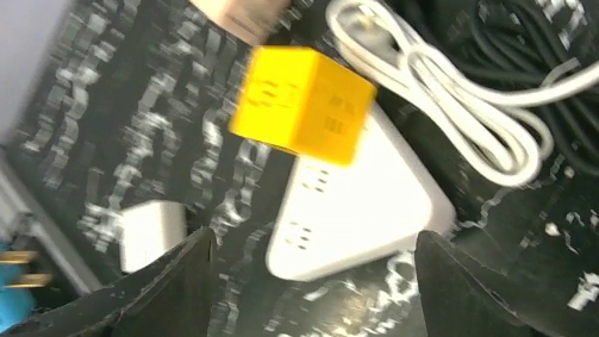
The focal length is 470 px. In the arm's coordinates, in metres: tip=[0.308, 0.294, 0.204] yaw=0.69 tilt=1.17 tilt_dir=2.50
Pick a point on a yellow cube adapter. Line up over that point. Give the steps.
Yellow cube adapter: pixel (301, 105)
Where the gripper would land: (461, 263)
Error right in the image ≈ -0.057 m
Error up in the image ≈ 0.086 m
Image right, in the arm's axes = (cos(yaw), sin(yaw)) = (cos(0.69), sin(0.69)) = (0.771, 0.637)
Image up, in the arm's axes = (-sin(yaw), cos(yaw)) = (-0.637, 0.771)
Move = error right × image right + error up × image up = -0.057 × (0.771, 0.637) + 0.086 × (-0.637, 0.771) = (-0.099, 0.030) m
Target = tip + move = (0.308, 0.294) + (-0.099, 0.030) = (0.209, 0.324) m
Distance to move = √((-0.099)² + 0.030²) = 0.103 m
Already lined up (within 0.02 m)? 0.103 ≥ 0.02, so no
